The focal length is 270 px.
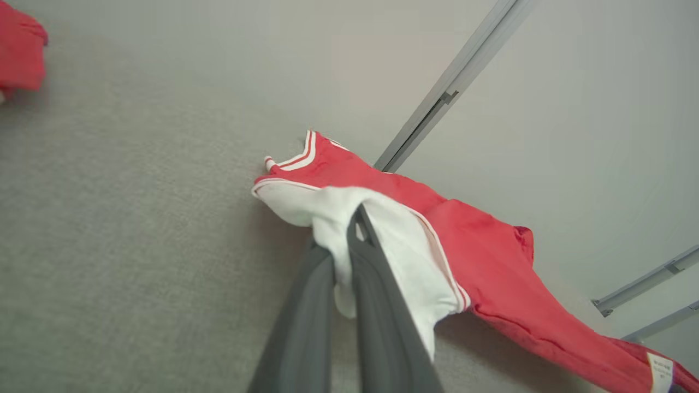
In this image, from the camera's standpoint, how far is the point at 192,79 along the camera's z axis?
1.048ft

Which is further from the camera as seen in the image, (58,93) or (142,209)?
(58,93)

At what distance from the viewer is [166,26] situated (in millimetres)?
531

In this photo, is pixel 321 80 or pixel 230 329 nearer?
pixel 230 329

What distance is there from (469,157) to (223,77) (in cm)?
62.2

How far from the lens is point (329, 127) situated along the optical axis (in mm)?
645

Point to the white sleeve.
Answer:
[383, 234]

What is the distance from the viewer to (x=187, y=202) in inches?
7.23

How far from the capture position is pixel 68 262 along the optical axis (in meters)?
0.12

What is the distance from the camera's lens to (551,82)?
0.57m

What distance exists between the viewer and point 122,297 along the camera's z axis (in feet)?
0.41

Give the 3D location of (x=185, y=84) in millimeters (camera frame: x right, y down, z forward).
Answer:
(-189, -124, 303)

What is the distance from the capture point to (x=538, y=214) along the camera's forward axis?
0.78 m

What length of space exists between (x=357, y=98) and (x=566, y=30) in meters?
0.45

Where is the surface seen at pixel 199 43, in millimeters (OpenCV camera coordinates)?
(-315, -311, 548)

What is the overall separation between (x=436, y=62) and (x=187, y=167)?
20.94 inches

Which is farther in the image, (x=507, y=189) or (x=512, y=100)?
(x=507, y=189)

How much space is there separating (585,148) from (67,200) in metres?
0.93
